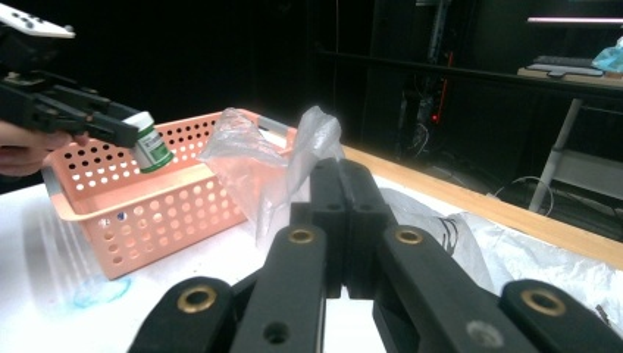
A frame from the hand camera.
Of the two, the spot at (219, 236) and the spot at (316, 34), which one is farther back? Answer: the spot at (316, 34)
How far does the camera sit from the spot at (409, 262)? Answer: approximately 0.2 ft
Find the distance between the spot at (398, 80) and the spot at (598, 209). Answer: approximately 3.9 ft
